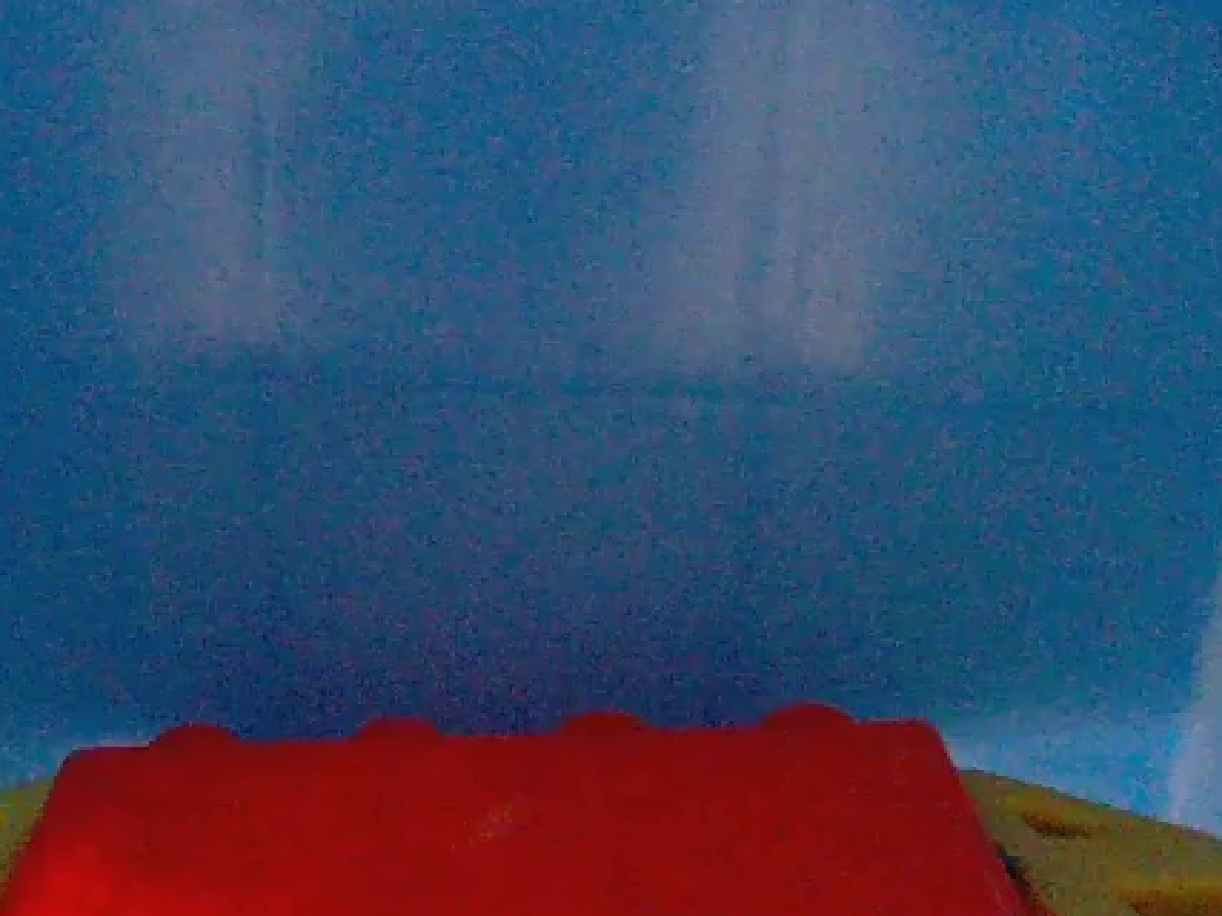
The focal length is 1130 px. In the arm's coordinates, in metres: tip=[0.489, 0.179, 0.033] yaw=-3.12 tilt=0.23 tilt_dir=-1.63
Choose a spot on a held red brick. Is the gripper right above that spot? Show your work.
Held red brick: at (505, 883)
Going straight down, the gripper lands at: (508, 837)
Gap right in the picture ≈ -0.001 m
Gap up in the picture ≈ 0.011 m (measured in the arm's xy plane; from this camera angle, the point appears below the landing spot)
Picture right, in the arm's axes = (cos(yaw), sin(yaw)) = (cos(-3.12), sin(-3.12)) = (-1.000, -0.022)
Picture up, in the arm's axes = (-sin(yaw), cos(yaw)) = (0.022, -1.000)
Move = gap right × picture right + gap up × picture up = -0.001 × (-1.000, -0.022) + 0.011 × (0.022, -1.000) = (0.001, -0.011) m
Target = tip + move = (0.489, 0.179) + (0.001, -0.011) = (0.490, 0.168) m
Length of the move = √(0.001² + (-0.011)²) = 0.011 m
Lined up (within 0.02 m)? 0.011 < 0.02, so yes
